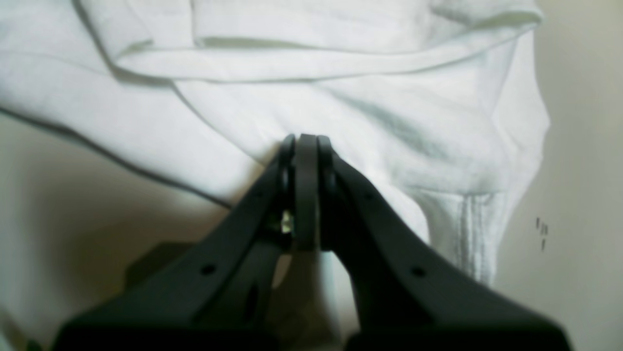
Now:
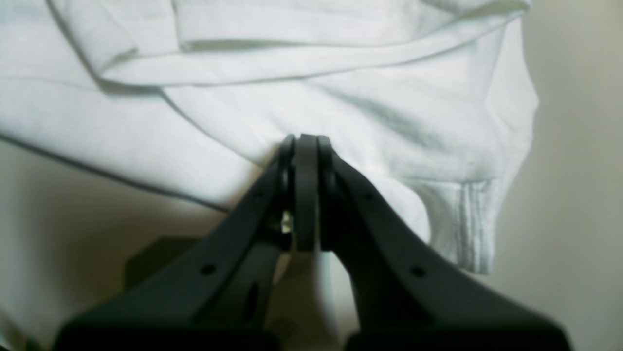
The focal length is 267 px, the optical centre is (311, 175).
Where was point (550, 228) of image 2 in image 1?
[584, 284]
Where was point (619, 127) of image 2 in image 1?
out of view
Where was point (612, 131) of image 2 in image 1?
out of view
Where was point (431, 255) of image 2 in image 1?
on the gripper
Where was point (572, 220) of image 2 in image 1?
[606, 276]
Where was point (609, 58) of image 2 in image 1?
out of view
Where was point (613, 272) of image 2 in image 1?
out of view
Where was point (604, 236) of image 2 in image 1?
out of view
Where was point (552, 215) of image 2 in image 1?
[586, 271]
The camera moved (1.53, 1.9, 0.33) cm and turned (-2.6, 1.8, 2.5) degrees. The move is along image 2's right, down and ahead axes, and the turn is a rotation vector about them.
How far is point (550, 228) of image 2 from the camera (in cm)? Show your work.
In image 1: (584, 284)
Lens distortion: small
Without the rotation = (584, 284) rotated by (2.6, -1.8, -2.5) degrees = (567, 256)
Shift in y = 256 - 228 = 28 px
Pixels from centre = 256 - 175 = 81 px
Depth = (focal length * move down - pixels from centre * move ahead) / shift = (267 * 1.9 - 81 * 0.33) / 28 = (507.3 - 26.73) / 28 = 480.57 / 28 = 17.2 cm
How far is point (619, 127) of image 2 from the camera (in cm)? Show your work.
In image 1: out of view, so can't triangulate
Depth: about 18.0 cm
